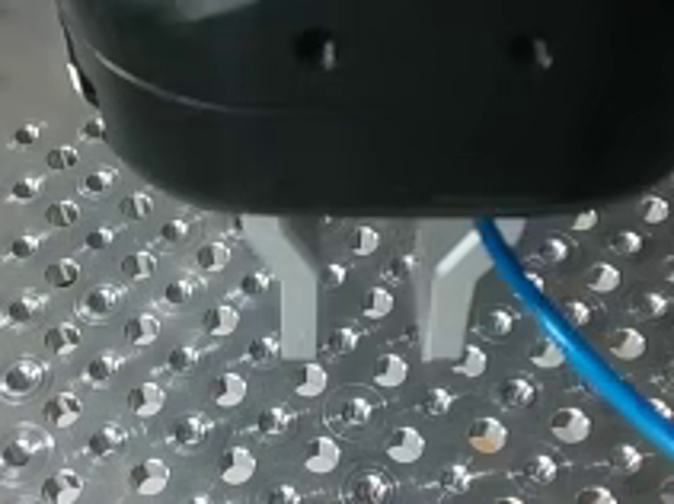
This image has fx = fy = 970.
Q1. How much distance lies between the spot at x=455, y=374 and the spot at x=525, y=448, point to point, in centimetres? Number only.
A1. 2.4

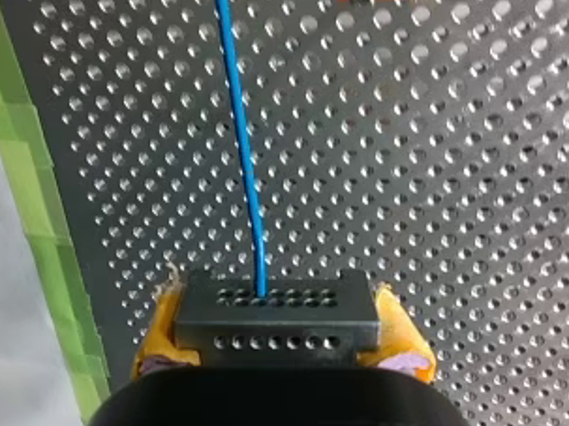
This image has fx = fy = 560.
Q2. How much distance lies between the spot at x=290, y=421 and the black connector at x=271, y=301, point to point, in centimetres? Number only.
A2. 4.3

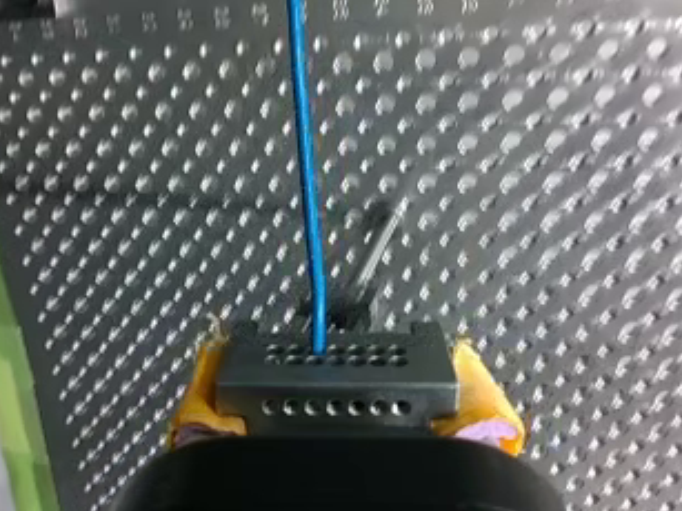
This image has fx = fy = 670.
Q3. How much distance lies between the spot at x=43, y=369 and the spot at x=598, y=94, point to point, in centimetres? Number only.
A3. 37.9

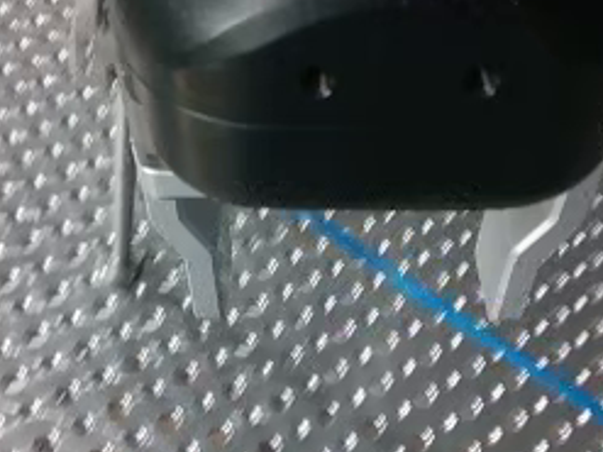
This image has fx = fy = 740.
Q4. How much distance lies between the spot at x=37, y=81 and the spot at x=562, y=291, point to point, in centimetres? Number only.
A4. 27.8

